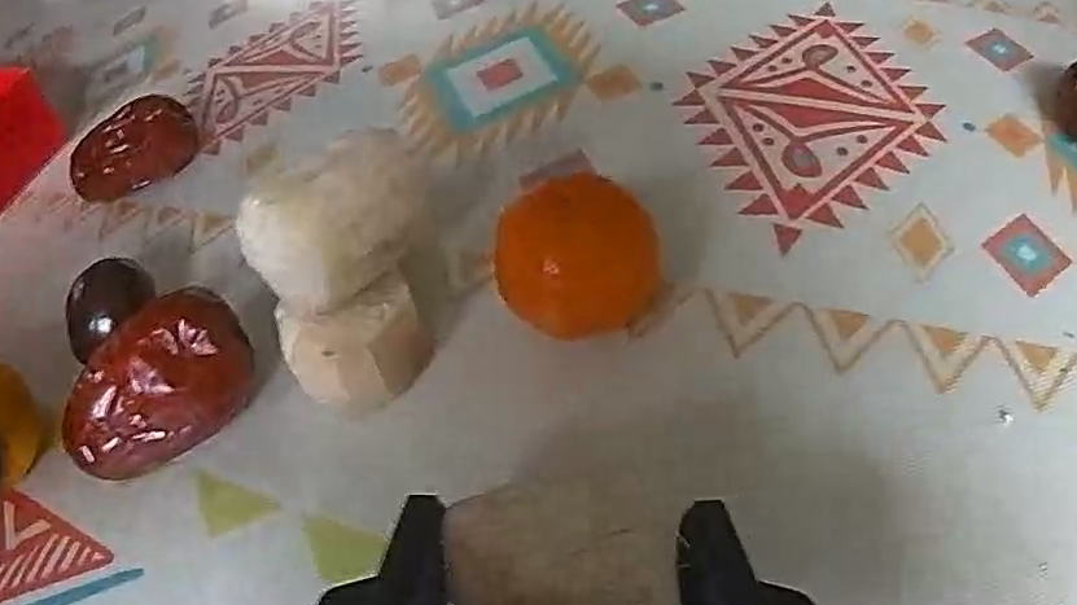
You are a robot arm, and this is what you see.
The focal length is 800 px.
For the white chunk at x=328, y=223, is its width over 60 millimetres? Reply YES or NO.
NO
Please work out how wide the orange at x=573, y=258 is. I need it in mm. Number only.
31
The white chunk at x=328, y=223: how long? I need it in mm. Number only.
37
What's the camera's distance to the white chunk at x=328, y=223? I need it in mm. Number only.
137
